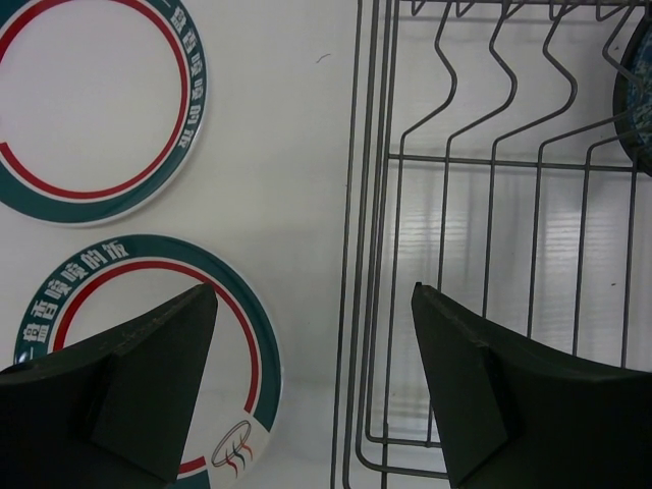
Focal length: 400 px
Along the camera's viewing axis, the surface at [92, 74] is 303 millimetres out.
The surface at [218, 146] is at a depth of 297 millimetres.
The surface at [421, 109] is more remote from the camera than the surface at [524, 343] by 199 millimetres.
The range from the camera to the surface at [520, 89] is 284 millimetres.
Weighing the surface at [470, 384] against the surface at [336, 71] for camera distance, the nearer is the surface at [470, 384].
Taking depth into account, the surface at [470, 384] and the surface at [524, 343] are 15 millimetres apart.
